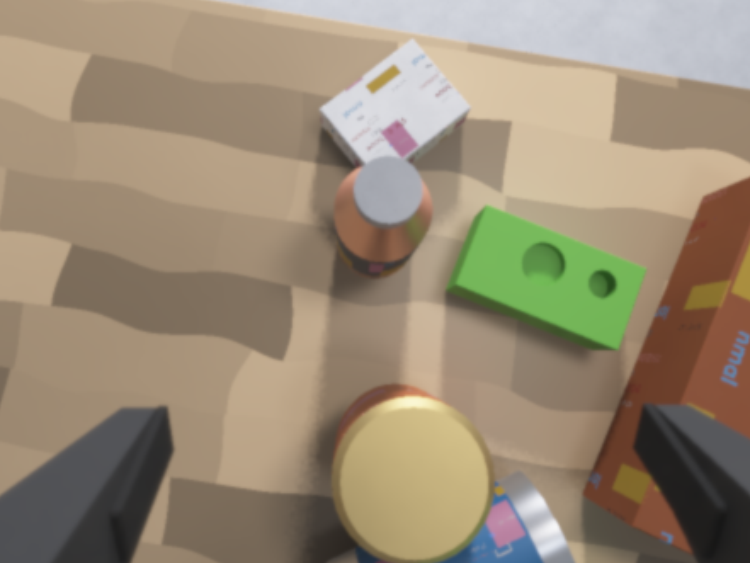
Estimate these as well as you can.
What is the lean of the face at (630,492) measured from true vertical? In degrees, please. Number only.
0
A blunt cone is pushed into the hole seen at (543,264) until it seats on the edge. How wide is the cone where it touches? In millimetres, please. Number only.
26
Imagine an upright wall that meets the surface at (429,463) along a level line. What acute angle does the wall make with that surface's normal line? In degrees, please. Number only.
0
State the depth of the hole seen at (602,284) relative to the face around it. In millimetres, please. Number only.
13
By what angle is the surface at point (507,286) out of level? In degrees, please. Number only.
0
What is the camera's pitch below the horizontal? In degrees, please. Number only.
84
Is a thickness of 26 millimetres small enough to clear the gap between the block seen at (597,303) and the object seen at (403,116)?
Yes
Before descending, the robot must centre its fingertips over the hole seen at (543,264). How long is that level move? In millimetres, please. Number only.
121
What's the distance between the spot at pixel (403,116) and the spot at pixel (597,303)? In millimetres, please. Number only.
160
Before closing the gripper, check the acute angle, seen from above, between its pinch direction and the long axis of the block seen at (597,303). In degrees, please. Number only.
22
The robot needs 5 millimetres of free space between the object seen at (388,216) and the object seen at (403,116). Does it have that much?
Yes
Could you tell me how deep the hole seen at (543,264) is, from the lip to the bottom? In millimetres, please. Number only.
8
